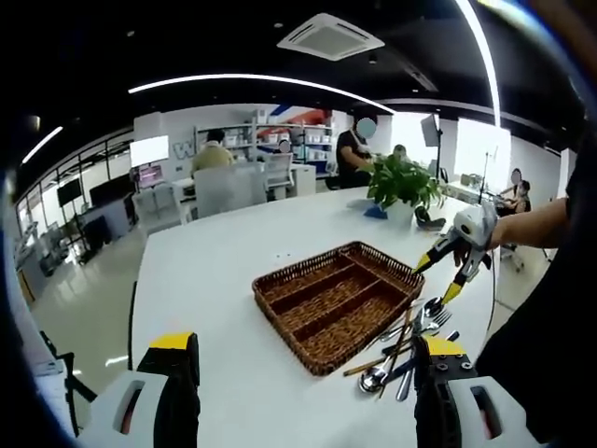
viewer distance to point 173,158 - 10.6 ft
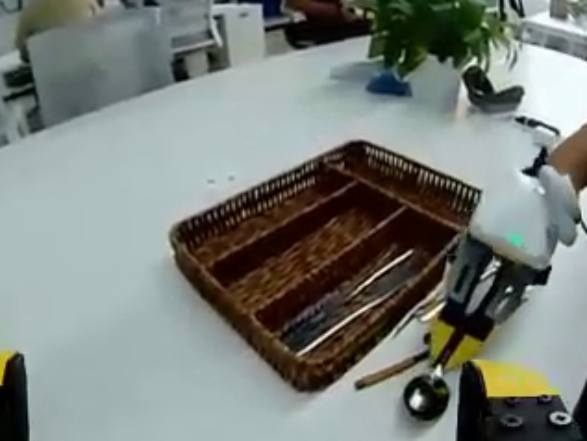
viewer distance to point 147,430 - 1.0 ft
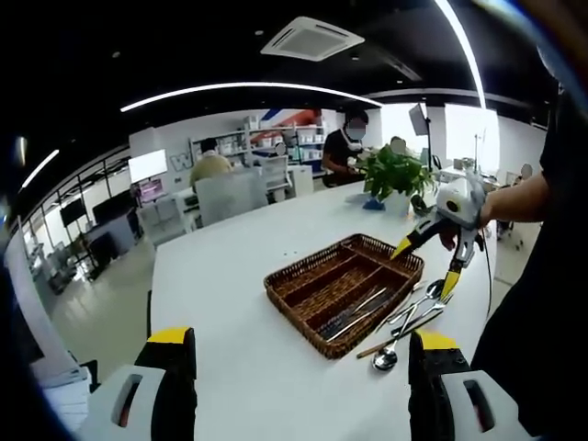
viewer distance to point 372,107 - 15.5 ft
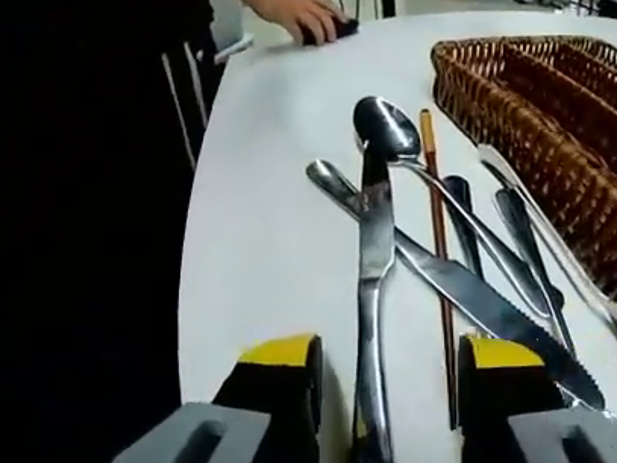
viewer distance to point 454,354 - 0.4 ft
